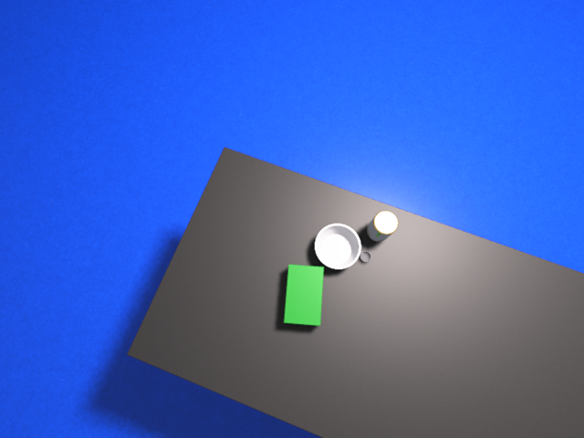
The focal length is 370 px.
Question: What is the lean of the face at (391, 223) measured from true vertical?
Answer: Approx. 90 deg

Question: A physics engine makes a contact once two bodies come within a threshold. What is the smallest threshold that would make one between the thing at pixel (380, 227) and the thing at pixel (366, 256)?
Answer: Approx. 45 millimeters

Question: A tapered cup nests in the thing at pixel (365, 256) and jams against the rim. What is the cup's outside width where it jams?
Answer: Approx. 30 millimeters

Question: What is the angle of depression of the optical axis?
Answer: Approx. 75 deg

